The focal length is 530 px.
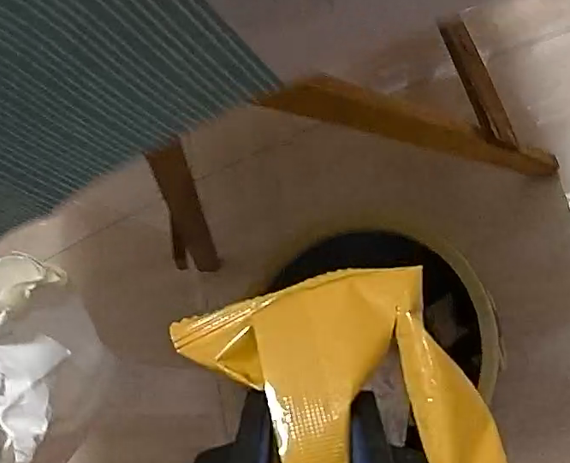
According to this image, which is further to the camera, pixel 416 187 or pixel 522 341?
pixel 416 187

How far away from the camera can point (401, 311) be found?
0.122m

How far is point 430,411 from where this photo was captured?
10.7 centimetres

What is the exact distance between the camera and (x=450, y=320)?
0.504 metres

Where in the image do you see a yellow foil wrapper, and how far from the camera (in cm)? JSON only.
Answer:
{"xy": [333, 340], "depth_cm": 11.4}

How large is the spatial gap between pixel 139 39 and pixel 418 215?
555 millimetres

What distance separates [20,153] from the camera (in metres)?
0.175

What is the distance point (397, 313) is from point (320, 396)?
0.099 ft

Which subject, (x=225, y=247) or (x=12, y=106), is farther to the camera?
(x=225, y=247)

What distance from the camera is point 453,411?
108 millimetres

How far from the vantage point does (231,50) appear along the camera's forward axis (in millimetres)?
151

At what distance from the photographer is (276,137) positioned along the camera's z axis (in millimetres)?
797

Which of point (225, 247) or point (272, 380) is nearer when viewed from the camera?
point (272, 380)

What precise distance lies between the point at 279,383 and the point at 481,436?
48 mm

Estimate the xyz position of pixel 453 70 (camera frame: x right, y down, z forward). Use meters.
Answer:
(0.230, -0.226, 0.676)

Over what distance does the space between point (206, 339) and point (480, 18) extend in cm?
71.0

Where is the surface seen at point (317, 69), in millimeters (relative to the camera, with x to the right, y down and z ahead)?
(10, -53, 166)

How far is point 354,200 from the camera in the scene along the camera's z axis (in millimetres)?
702
